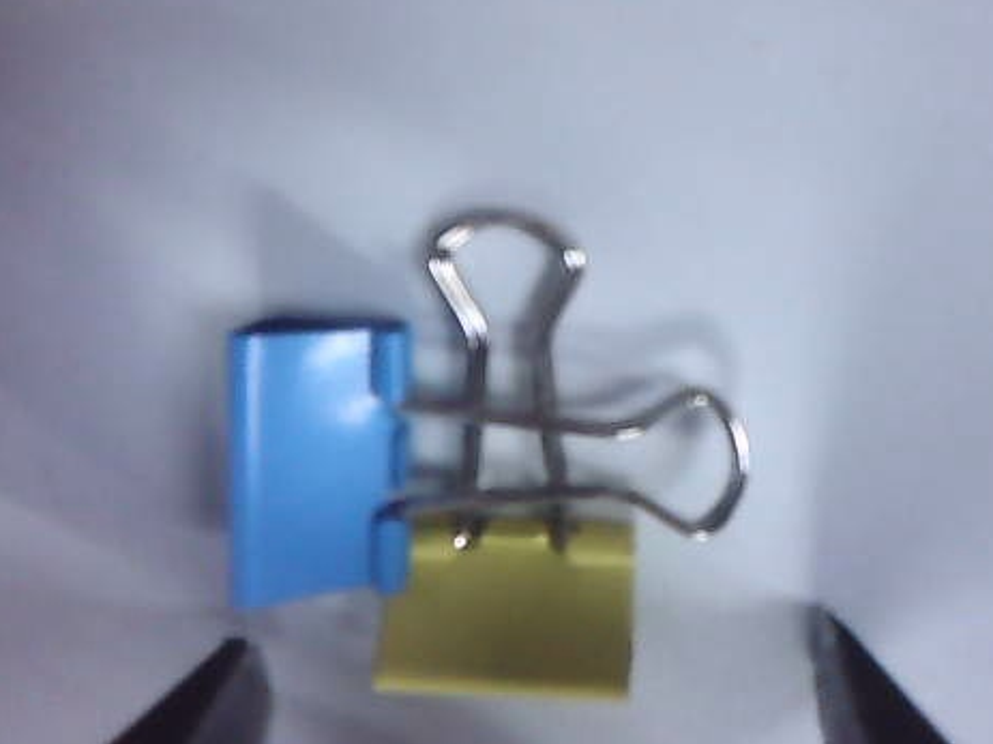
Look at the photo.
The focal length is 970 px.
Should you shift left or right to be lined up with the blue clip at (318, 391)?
I'm going with left.
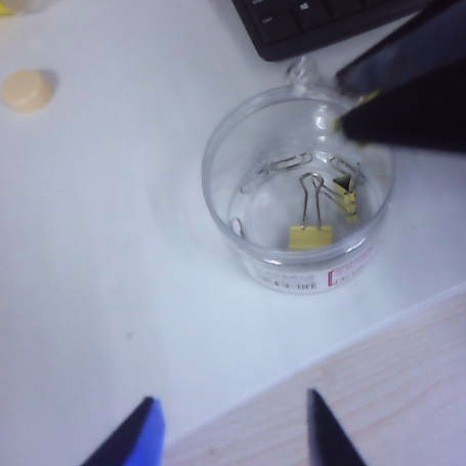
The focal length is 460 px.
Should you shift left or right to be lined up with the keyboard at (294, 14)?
I'm going with right.
